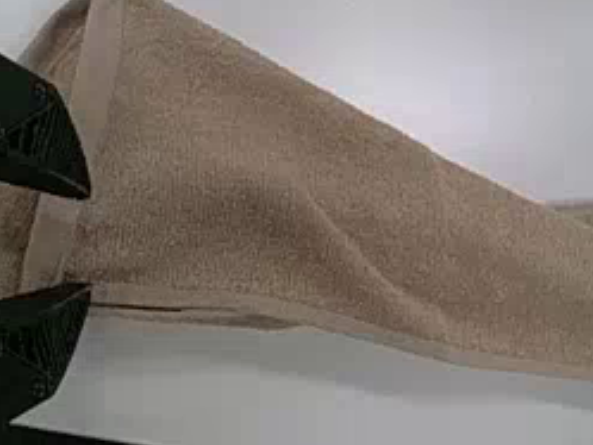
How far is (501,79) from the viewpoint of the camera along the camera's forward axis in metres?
0.398

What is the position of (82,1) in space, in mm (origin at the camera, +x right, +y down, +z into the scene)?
(-109, -113, 259)

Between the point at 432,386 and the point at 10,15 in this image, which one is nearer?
the point at 10,15

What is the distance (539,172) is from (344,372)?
22.2 cm

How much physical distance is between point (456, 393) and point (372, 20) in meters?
0.247

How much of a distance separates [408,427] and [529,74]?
0.941 feet

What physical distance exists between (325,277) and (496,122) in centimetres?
20.0

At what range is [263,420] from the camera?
0.257 meters

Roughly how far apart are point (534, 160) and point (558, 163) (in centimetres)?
2.6

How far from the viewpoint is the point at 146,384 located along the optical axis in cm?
23.6

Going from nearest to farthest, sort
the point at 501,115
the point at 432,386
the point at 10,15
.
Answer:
the point at 10,15, the point at 432,386, the point at 501,115

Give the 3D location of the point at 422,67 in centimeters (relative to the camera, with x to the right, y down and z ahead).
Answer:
(8.6, -10.6, 36.3)

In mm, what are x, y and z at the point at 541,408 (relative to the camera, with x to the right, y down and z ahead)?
(162, 123, 345)

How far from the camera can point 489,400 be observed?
0.327 meters

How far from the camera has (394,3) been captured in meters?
0.365

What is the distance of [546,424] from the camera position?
1.128ft

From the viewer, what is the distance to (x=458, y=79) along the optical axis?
377mm

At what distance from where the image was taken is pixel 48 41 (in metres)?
0.250

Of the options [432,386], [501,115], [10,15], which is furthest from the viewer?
[501,115]

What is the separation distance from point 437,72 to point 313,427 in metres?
0.250

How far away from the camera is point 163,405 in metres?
0.237

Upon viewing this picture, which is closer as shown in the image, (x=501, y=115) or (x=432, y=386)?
(x=432, y=386)
